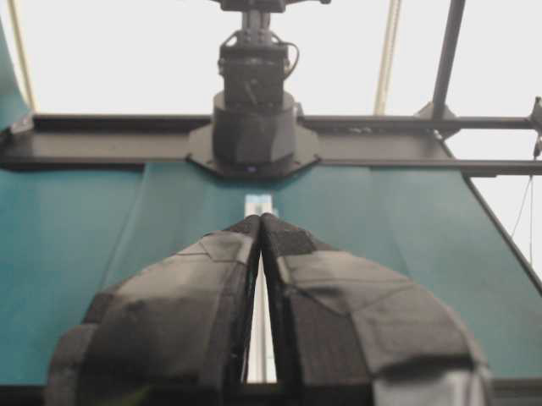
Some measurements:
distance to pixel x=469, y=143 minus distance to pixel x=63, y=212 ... 18.2 cm
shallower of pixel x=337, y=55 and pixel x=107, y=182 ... Pixel x=107, y=182
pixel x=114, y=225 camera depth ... 60.6 cm
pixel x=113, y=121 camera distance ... 84.5 cm
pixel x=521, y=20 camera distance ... 94.0 cm
